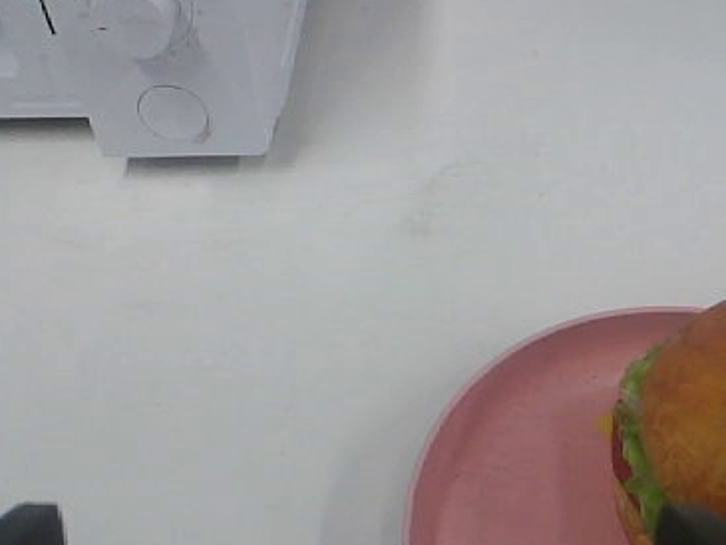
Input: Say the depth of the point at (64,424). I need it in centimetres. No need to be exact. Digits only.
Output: 44
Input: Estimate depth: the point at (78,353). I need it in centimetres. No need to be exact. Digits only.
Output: 47
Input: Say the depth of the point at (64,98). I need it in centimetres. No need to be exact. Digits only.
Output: 51
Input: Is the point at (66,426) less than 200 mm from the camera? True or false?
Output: false
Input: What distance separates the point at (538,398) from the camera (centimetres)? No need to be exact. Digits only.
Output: 40
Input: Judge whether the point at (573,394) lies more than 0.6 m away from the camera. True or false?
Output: false
